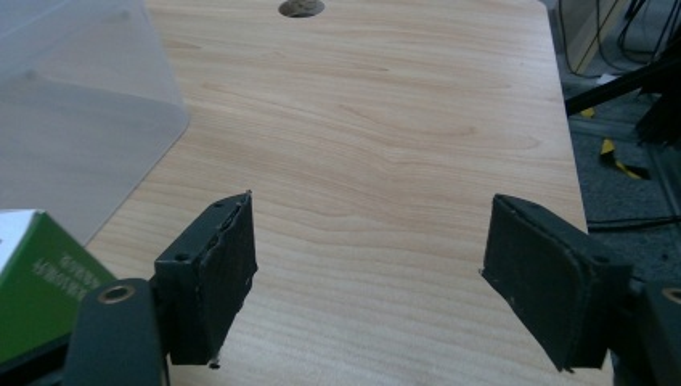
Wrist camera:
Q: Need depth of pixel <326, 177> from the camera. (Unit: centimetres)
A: Depth: 21.7 cm.
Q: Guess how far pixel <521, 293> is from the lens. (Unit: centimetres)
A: 8.4 cm from the camera.
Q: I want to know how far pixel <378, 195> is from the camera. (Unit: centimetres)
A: The depth is 20.7 cm.
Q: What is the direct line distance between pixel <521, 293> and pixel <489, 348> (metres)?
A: About 0.083 m.
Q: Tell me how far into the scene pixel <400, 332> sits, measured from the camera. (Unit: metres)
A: Close to 0.157 m.
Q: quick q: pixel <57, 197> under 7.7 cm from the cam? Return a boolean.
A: False
